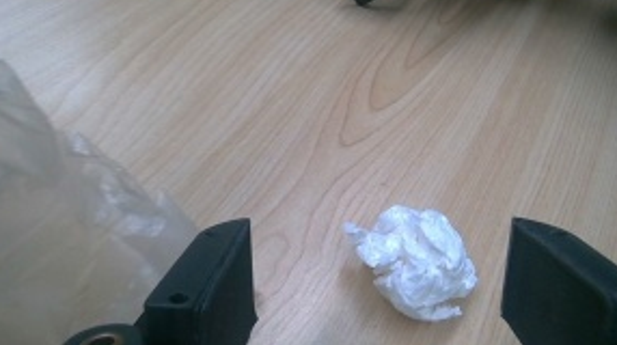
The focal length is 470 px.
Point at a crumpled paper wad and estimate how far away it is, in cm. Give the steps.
Location: (415, 259)
Edge pixels: (389, 209), (447, 317)
Span in pixels = sqrt((447 - 389)**2 + (317 - 209)**2) = 123 px
Physical span ~ 4.0 cm
Distance from the camera = focal length * physical span / span in pixels = 470 * 4.0 / 123 = 15.3 cm
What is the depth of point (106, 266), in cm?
14.8
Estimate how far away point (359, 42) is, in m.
0.250
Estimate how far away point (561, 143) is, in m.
0.214
